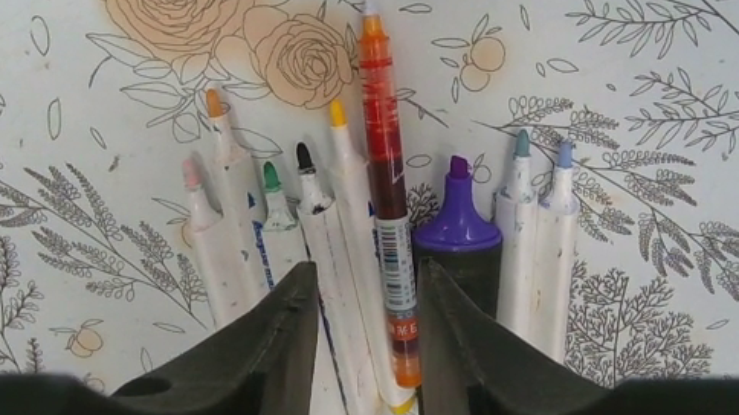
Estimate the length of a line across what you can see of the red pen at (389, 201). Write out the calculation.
True size ≈ 12.0 cm
Opposite edges: (371, 1), (407, 386)
Apparent size = sqrt((407 - 371)^2 + (386 - 1)^2) = 387 px
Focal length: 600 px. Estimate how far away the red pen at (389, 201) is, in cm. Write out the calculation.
Depth = focal length * true size / apparent size = 600 * 12.0 / 387 = 18.6 cm
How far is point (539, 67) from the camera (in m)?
0.173
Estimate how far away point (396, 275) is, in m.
0.182
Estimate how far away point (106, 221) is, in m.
0.193
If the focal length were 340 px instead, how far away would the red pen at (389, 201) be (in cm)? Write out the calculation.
Depth = focal length * true size / apparent size = 340 * 12.0 / 387 = 10.5 cm
